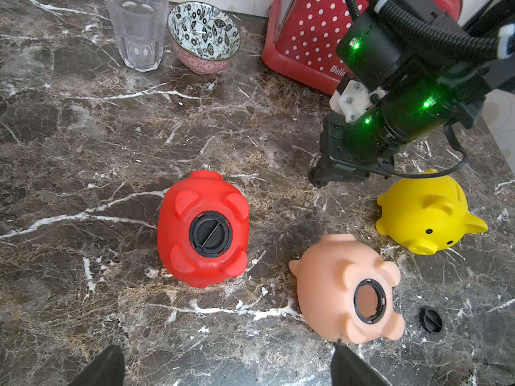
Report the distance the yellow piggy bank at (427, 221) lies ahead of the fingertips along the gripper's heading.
0.240 meters
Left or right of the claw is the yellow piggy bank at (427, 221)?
Right
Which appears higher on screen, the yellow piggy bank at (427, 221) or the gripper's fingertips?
The yellow piggy bank at (427, 221)
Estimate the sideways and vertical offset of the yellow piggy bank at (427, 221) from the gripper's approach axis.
0.276 meters to the right and 0.066 meters down
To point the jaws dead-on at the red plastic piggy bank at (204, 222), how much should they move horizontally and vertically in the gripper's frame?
0.022 meters to the left and 0.025 meters down
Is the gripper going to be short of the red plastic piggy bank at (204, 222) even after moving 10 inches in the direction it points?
Nope
